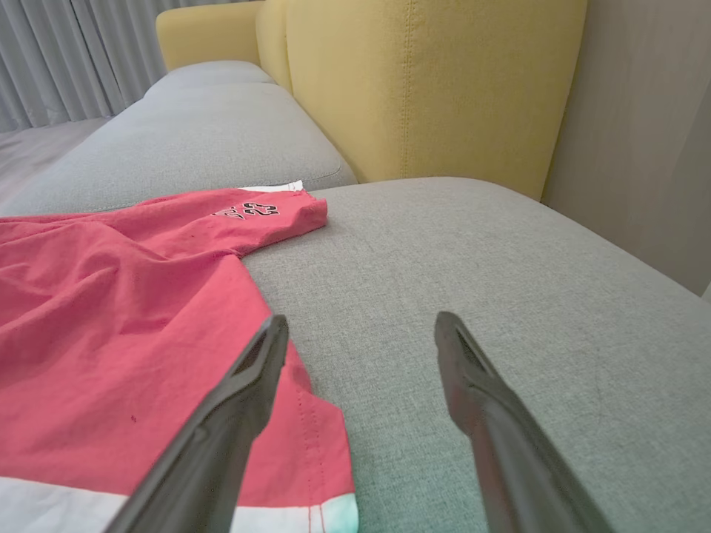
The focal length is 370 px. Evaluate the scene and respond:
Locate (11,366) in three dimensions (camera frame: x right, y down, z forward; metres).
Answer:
(-0.172, 0.050, 0.174)

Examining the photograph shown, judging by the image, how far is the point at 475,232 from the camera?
31.7 cm

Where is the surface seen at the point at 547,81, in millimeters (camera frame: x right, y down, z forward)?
(288, -278, 564)

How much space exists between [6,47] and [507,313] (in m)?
3.939

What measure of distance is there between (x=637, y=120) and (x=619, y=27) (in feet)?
0.436

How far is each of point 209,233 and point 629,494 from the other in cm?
29.8

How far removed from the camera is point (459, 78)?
526mm

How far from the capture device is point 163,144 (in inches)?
25.58

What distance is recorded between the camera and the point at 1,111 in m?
2.800

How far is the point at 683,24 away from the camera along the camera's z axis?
1.462 ft

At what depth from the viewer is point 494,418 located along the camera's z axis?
0.070 m

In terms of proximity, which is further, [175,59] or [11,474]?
[175,59]

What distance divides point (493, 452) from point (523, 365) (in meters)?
0.144

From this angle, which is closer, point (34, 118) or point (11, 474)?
point (11, 474)

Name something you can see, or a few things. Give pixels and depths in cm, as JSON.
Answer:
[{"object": "yellow backrest", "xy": [429, 81], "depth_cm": 52.4}, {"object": "garment", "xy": [67, 332], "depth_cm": 19.6}]

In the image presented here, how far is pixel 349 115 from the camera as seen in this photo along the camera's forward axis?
0.728 metres

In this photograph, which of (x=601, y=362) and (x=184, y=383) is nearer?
(x=184, y=383)

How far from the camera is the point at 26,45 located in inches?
105.52
